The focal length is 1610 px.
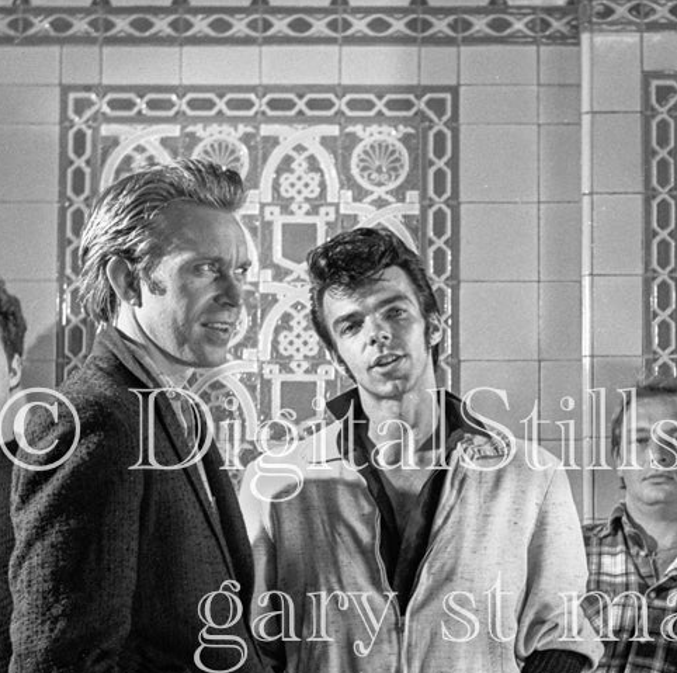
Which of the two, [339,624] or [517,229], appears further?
[517,229]

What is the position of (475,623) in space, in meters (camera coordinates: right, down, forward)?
(0.20, 0.42, 2.36)

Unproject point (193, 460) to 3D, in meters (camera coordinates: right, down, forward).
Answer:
(-0.18, 0.16, 2.06)

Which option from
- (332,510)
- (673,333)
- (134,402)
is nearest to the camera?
(134,402)

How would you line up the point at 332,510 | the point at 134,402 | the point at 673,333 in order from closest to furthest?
1. the point at 134,402
2. the point at 332,510
3. the point at 673,333

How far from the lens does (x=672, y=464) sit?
112 inches

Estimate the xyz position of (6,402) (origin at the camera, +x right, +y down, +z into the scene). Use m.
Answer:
(-0.60, 0.12, 2.99)

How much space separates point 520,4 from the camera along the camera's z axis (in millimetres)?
3245

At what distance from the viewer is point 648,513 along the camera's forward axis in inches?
111

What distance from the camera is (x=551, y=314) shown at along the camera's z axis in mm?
3160

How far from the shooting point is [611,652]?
2.74 metres

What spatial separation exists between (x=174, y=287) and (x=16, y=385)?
3.29 feet

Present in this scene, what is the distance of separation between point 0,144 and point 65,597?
1570mm

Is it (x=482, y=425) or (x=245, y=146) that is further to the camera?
(x=245, y=146)

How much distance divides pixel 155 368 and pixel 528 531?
659 mm

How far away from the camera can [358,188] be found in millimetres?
3210

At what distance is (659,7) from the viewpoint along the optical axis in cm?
315

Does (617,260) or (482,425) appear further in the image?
(617,260)

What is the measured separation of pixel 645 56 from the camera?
3.14 meters

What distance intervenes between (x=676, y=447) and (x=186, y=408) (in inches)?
44.1

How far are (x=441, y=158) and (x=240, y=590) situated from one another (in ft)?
4.45

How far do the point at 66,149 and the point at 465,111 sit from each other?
0.79 m

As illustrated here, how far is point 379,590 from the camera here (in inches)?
93.4
